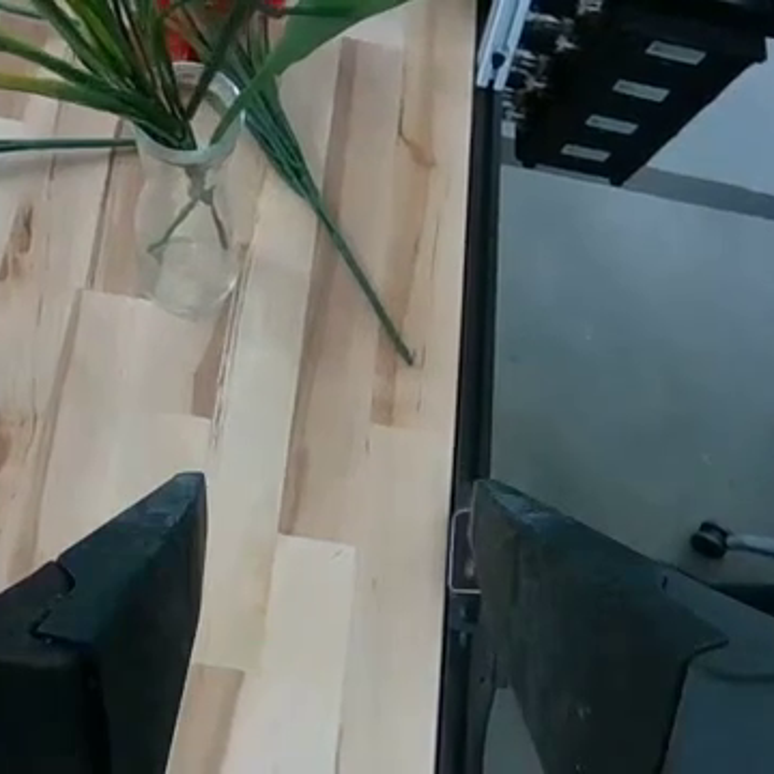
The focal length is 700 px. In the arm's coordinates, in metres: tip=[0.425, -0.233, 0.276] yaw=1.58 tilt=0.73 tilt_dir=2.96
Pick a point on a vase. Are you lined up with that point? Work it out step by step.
Vase: pixel (188, 175)
Where the gripper would land if lowered vertically: (221, 614)
Offset right in the picture ≈ -0.030 m
Offset up in the picture ≈ 0.161 m
Picture right, in the arm's axes = (cos(yaw), sin(yaw)) = (cos(1.58), sin(1.58)) = (-0.009, 1.000)
Picture up, in the arm's axes = (-sin(yaw), cos(yaw)) = (-1.000, -0.009)
Move = offset right · picture right + offset up · picture up = -0.030 · (-0.009, 1.000) + 0.161 · (-1.000, -0.009) = (-0.161, -0.031) m
Goal = tip + move = (0.425, -0.233) + (-0.161, -0.031) = (0.264, -0.264) m
Distance to move = √((-0.161)² + (-0.031)²) = 0.164 m
Lined up (within 0.02 m)? 0.164 ≥ 0.02, so no
